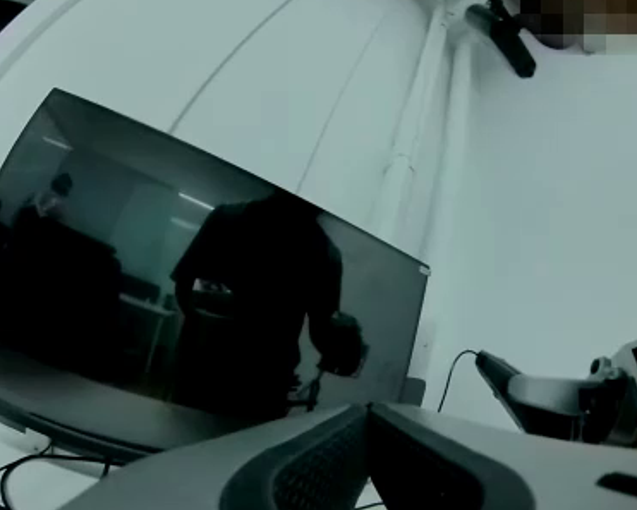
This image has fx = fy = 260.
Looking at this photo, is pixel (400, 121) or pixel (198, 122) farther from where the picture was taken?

Pixel (400, 121) is the farther one.

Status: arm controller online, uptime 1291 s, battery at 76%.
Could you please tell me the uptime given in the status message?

1291 s

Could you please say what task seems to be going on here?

Unclear; no object is being handled

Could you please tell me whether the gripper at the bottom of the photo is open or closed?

The gripper appears to be closed, or very nearly so.

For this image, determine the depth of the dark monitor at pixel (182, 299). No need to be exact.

Close to 274 mm.

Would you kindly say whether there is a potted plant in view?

No, there is no potted plant in view.

